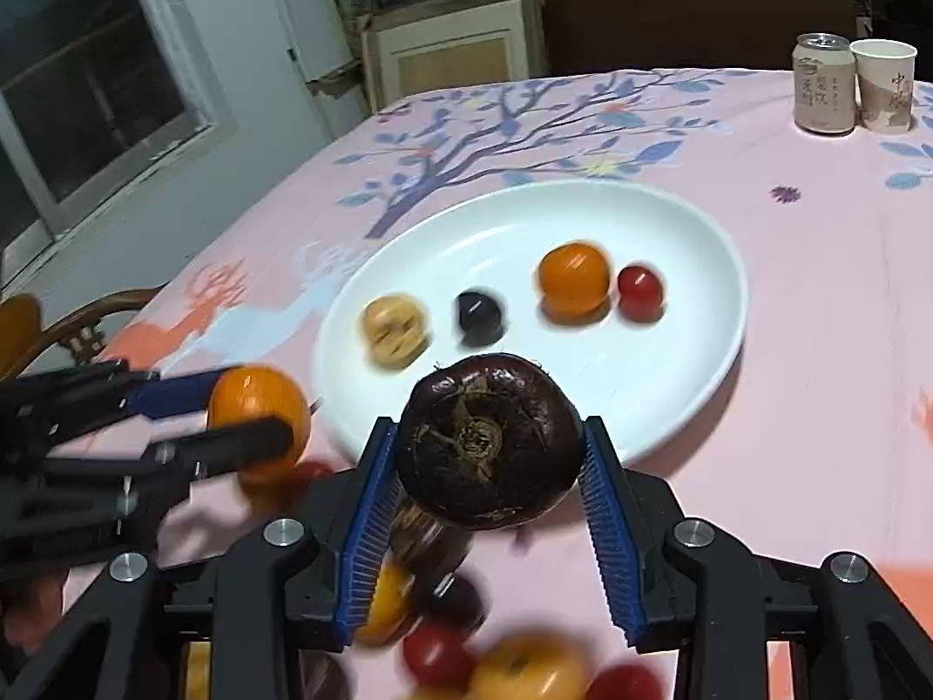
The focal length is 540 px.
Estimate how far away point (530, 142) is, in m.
0.567
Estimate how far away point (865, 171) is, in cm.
37.4
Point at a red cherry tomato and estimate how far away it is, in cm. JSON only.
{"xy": [625, 695], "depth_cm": 14.2}
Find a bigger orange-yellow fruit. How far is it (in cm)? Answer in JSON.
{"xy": [248, 392], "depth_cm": 18.8}
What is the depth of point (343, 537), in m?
0.080
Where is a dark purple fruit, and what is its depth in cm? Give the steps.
Location: (490, 447)
Opposite edges: (396, 449), (581, 433)
Span in the image = √((581 − 396)² + (449 − 433)²) = 186 px
Physical span ≈ 3.9 cm
Distance = focal length × physical span / span in the image = 540 × 3.9 / 186 = 11.3 cm
